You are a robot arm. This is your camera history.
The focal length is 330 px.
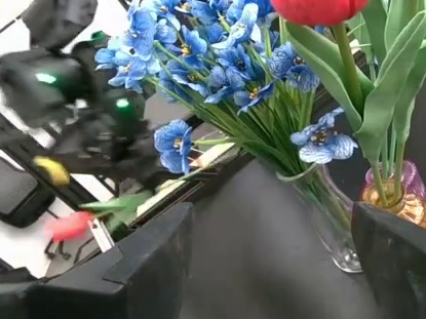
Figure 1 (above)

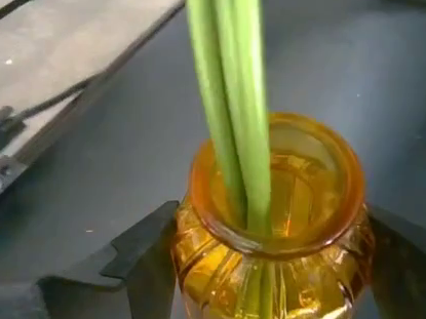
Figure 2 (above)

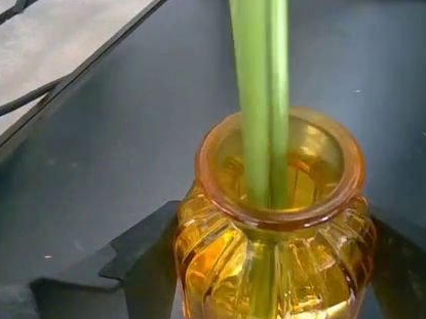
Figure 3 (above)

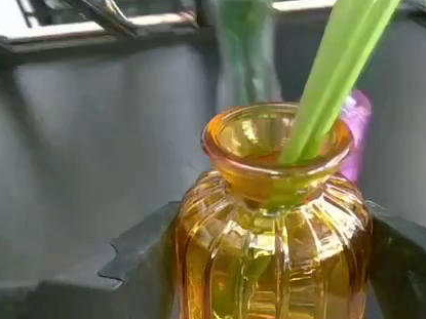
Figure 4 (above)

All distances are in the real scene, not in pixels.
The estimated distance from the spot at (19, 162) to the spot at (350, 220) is 13.5 inches.
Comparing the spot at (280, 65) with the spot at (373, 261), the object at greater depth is the spot at (280, 65).
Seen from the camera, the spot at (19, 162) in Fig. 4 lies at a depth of 13.5 inches.
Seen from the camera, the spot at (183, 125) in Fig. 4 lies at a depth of 14.3 inches.
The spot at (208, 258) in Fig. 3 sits 3.1 inches from the camera.
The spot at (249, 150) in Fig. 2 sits 2.7 inches from the camera.
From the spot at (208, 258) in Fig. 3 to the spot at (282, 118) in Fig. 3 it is 1.4 inches.
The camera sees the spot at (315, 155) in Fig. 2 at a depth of 3.3 inches.
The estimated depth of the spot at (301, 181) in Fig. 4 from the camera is 2.8 inches.
